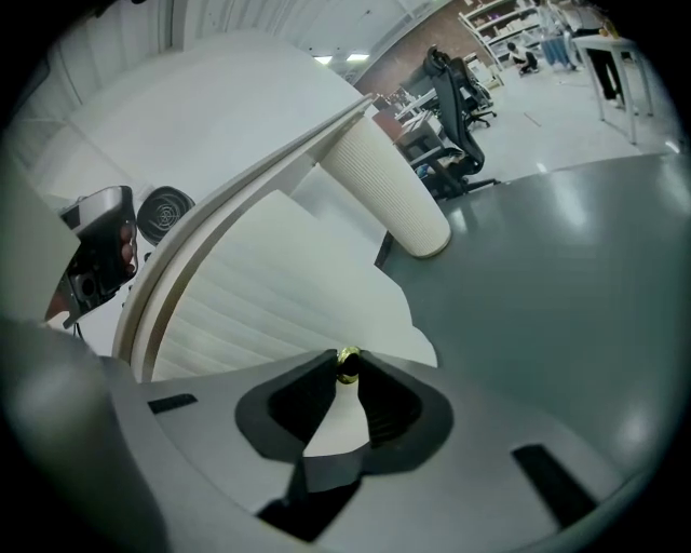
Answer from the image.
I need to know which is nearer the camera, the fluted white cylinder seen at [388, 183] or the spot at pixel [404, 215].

The fluted white cylinder seen at [388, 183]

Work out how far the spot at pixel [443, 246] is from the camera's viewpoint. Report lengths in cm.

77.8 cm

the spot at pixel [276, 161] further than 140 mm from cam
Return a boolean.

True

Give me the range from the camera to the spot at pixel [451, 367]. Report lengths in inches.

18.6 in

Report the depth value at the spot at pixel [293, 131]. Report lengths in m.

0.757 m

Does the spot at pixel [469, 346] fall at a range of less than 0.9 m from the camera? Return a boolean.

True

